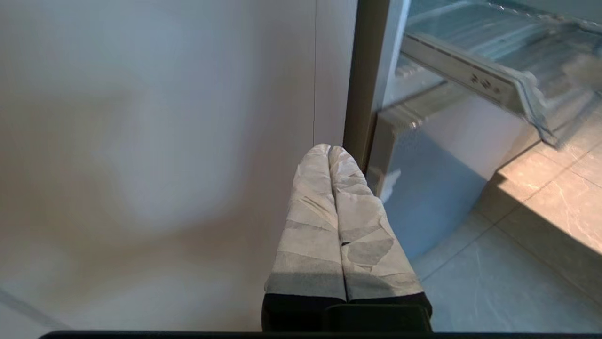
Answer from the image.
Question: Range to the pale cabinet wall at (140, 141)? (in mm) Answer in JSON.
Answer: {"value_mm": 352}

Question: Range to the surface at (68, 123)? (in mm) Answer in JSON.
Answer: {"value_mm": 298}

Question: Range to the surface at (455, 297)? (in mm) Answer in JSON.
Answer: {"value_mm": 1096}

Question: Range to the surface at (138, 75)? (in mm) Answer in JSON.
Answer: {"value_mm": 303}

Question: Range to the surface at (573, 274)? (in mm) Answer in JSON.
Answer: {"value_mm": 1154}

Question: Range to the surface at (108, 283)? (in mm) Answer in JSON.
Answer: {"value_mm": 472}

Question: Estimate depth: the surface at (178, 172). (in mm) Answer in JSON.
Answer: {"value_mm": 408}

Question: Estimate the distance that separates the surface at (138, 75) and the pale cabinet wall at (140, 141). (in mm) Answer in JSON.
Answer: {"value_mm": 80}

